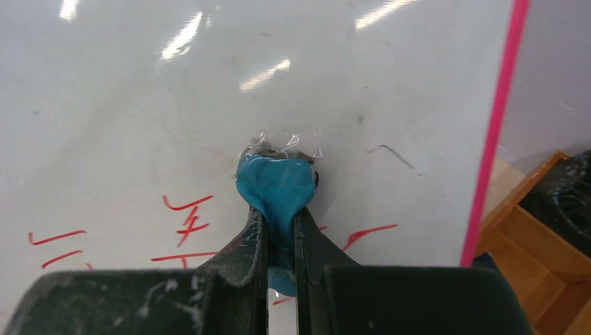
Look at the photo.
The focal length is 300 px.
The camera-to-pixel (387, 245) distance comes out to 6.1 inches.
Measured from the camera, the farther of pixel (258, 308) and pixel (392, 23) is pixel (392, 23).
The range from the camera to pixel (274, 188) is 4.8 inches.
